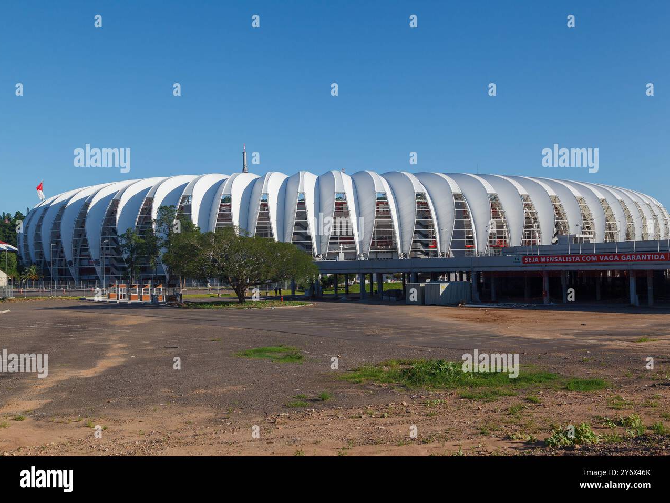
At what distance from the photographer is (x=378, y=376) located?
18202 mm

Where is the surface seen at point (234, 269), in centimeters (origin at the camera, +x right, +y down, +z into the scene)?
(-1058, 192, 5913)

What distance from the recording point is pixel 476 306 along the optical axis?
2289 inches

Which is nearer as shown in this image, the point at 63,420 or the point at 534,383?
the point at 63,420

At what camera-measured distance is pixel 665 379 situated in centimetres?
1678

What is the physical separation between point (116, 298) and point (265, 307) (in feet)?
84.4

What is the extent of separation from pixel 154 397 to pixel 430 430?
26.9 ft

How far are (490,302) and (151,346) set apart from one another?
45.5 metres

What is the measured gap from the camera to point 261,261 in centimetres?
5978

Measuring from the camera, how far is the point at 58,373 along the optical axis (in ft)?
65.0

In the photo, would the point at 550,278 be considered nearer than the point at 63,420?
No

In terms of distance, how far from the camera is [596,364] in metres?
19.8

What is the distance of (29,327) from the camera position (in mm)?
37758

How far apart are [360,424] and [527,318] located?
109 feet

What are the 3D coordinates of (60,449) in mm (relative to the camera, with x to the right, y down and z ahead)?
(-5147, 3706, 10502)

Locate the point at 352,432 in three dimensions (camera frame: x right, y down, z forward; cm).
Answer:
(36, 366, 1137)

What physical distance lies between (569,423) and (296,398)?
23.0ft

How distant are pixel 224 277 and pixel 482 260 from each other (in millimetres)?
28844

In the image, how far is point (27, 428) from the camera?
12.4m

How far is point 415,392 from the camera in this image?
15905mm
